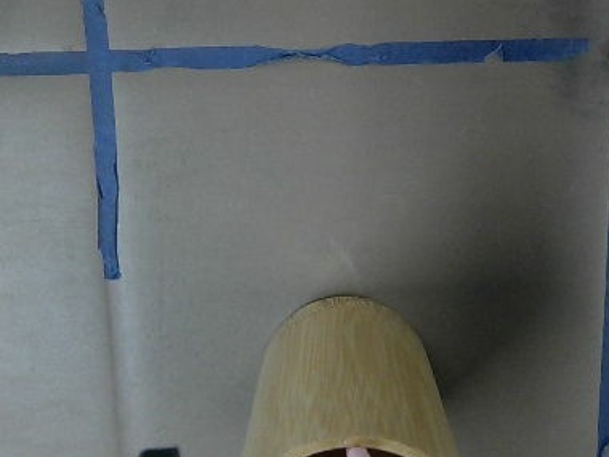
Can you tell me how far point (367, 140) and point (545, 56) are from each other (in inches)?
3.46

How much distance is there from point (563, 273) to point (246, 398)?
165 millimetres

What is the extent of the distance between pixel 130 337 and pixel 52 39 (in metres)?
0.143

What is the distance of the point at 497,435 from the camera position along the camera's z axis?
1.205 ft

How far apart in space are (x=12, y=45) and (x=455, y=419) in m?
0.271

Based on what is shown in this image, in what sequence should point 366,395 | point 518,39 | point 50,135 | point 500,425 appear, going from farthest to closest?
point 500,425
point 50,135
point 518,39
point 366,395

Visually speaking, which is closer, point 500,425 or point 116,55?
point 116,55

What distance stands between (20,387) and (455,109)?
0.248m

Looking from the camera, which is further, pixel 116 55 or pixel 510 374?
pixel 510 374

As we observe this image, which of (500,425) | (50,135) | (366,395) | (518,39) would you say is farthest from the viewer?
(500,425)

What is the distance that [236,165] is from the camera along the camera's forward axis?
341 millimetres

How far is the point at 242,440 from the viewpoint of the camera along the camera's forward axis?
0.376 m

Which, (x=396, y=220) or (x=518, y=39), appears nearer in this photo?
(x=518, y=39)

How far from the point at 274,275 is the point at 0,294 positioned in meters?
0.130

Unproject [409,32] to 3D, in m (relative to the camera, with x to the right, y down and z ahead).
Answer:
(0.046, -0.087, 0.322)

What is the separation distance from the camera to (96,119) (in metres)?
0.340

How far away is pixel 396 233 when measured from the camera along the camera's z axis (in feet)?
1.131

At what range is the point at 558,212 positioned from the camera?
33.8 cm

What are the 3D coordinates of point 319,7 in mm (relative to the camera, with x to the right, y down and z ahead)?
(7, -97, 321)

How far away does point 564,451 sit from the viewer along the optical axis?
368 mm

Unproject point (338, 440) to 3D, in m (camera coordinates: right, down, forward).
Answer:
(0.011, 0.065, 0.231)

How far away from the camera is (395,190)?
34.0 centimetres

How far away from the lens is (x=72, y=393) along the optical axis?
37.4 centimetres
